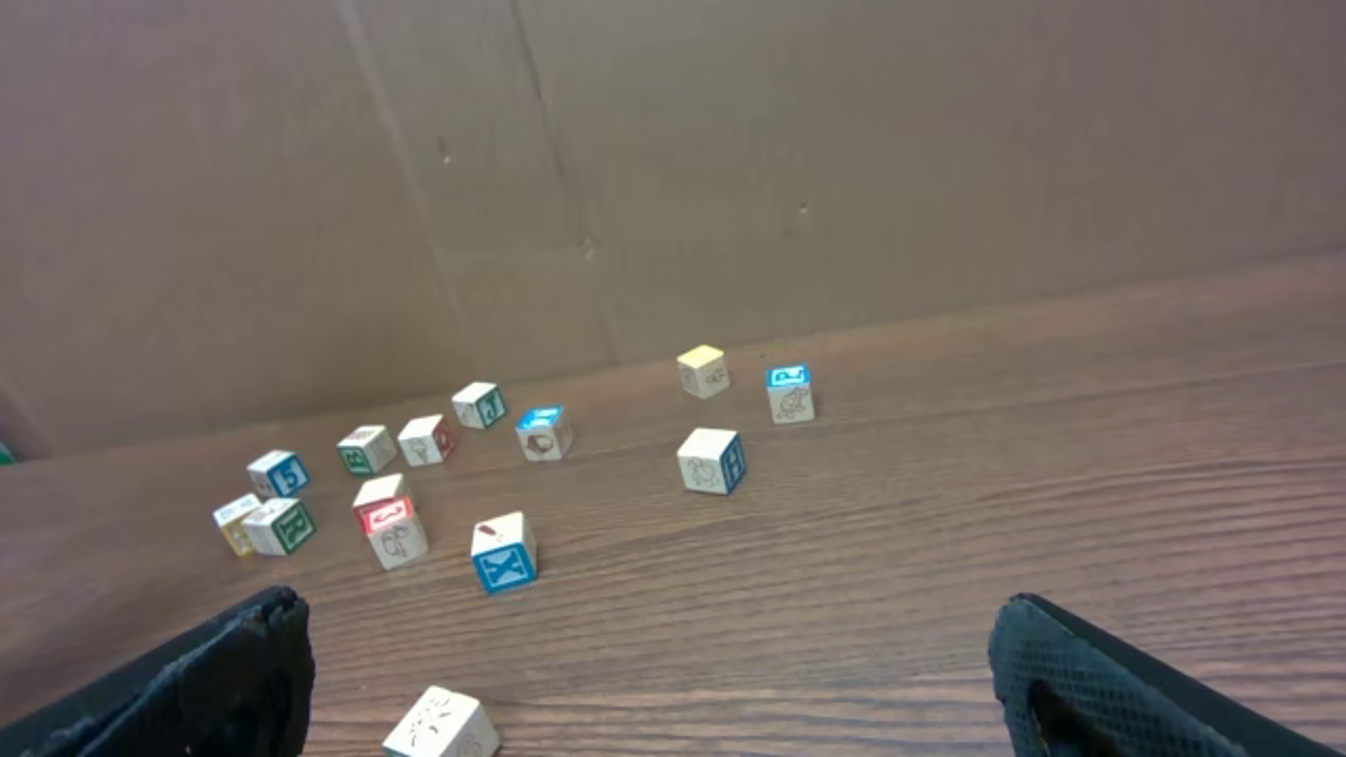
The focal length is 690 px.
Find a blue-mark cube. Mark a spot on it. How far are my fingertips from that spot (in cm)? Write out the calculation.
Where the fingertips would meet: at (665, 626), depth ≈ 9.5 cm
Blue-mark cube: at (501, 537), depth ≈ 39.6 cm
Forward = object depth − fingertip depth = 39.6 − 9.5 = 30.1 cm
Right of the fingertips ≈ -9.6 cm
Down from the fingertips ≈ 5.9 cm
Straight-line distance = √(forward² + right² + down²) = √(30.1² + (-9.6)² + 5.9²) = 32.1 cm
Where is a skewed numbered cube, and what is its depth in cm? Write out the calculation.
Location: (711, 461)
Edges: (680, 461), (745, 461)
Apparent size = 745 − 680 = 65 px
True size ≈ 4.2 cm
Distance = focal length × true size / apparent size = 690 × 4.2 / 65 = 44.6 cm
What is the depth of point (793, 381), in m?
0.48
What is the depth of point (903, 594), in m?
0.33
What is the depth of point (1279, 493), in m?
0.33
